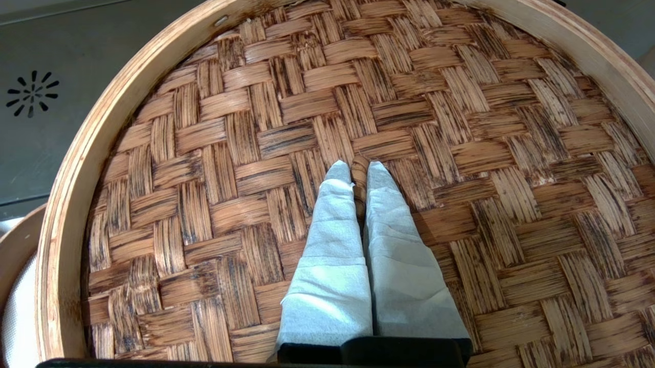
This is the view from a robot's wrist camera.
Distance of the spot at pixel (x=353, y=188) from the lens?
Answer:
12.3 cm
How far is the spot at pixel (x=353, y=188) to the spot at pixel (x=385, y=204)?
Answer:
1.7 cm
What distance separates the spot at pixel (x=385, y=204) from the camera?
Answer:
11.0 cm
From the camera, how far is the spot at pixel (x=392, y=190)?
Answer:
11.4 cm
